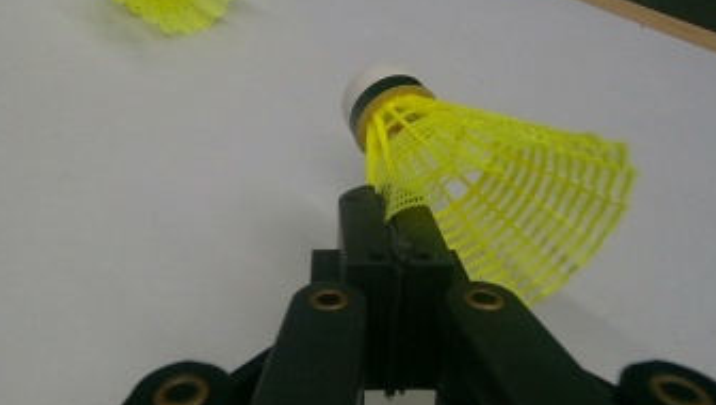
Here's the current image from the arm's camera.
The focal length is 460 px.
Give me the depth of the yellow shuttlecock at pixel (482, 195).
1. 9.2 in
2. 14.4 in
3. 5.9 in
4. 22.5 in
3

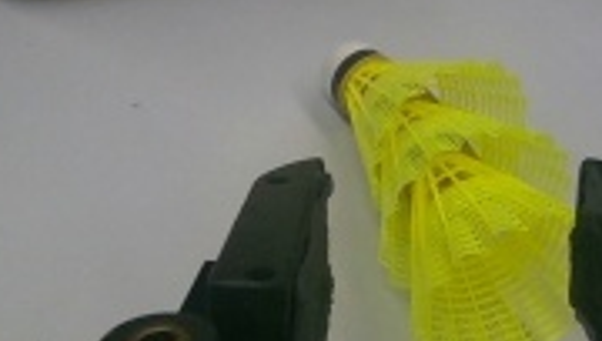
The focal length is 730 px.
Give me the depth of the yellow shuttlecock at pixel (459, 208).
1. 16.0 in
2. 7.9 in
2

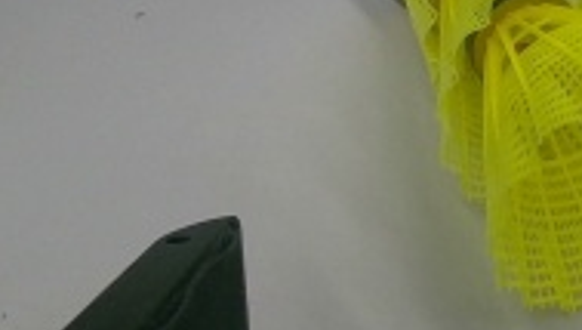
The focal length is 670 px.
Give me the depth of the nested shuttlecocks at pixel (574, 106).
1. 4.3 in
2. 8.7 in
1

